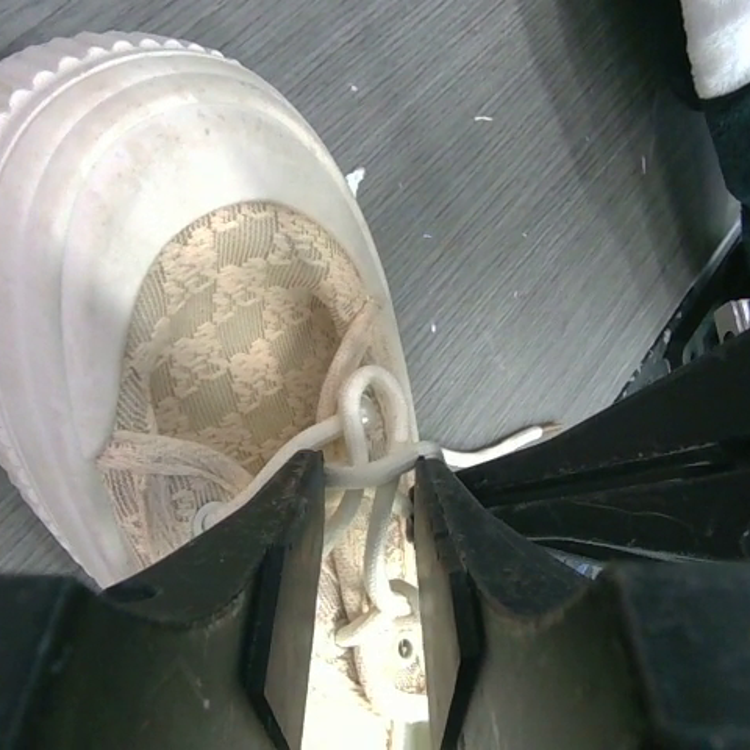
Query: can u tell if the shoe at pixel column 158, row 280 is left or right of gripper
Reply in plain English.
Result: For alignment with the shoe, the direction of travel is left.
